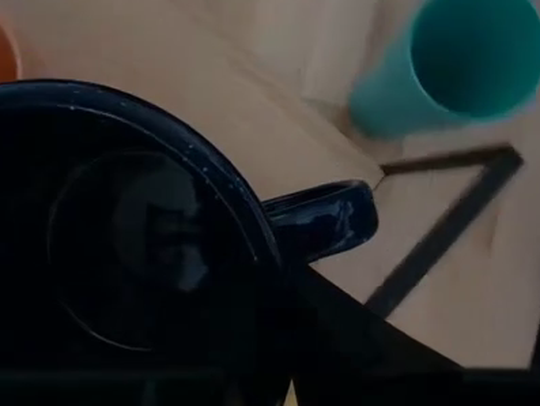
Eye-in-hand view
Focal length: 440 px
The dark navy mug at 55,259 — depth? Measure in cm. -> Around 14.4 cm.
From the camera's point of view, is the surface at 80,175 or the handle at 329,224 farther away? -> The surface at 80,175.
Pick the nearer of the surface at 240,290 and the surface at 376,74. -> The surface at 240,290.
Would you say the surface at 150,260 lies more than 7 cm from where the camera is? -> Yep.
In this picture, how far from the camera is the surface at 238,139? Measure in cm. -> Around 31.1 cm.
please estimate depth for the surface at 327,139
Measure in cm. -> Around 31.8 cm.
The surface at 510,68 — depth? Measure in cm. -> Around 26.4 cm.
